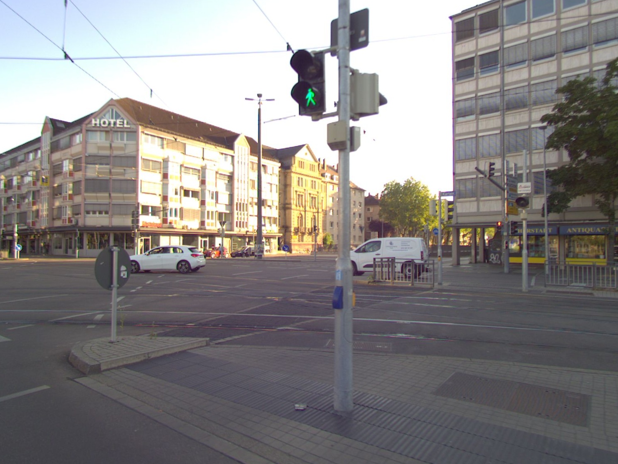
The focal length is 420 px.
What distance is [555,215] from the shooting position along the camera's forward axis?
2922 cm

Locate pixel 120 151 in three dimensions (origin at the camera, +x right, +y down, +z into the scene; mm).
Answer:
(-24018, -9947, 51995)

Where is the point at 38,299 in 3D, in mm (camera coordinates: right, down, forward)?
(-7337, 1767, 10990)

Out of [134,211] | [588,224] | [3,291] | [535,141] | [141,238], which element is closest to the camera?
[3,291]

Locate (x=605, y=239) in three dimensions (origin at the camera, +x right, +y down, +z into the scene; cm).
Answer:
(1902, 45, 2756)

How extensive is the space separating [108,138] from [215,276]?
134ft

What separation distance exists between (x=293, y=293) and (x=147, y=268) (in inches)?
445

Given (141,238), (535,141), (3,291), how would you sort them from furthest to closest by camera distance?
(141,238)
(535,141)
(3,291)

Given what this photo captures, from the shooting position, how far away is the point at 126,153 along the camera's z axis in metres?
52.1

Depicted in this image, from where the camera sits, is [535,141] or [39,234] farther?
[39,234]

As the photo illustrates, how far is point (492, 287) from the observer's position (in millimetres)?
15264

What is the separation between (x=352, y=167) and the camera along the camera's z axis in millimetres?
3593

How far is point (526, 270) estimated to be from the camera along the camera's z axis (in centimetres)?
2821

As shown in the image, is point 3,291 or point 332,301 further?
point 3,291

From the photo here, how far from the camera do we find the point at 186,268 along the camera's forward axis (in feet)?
69.4

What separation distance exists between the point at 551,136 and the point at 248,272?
18.9m

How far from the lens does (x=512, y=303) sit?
1144cm

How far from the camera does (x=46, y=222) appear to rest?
190ft

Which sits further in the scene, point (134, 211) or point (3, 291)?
point (134, 211)

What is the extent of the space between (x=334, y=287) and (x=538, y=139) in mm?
22818

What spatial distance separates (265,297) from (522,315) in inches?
256

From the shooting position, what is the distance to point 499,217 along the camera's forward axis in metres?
31.3

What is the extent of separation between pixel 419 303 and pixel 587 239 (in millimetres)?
25681
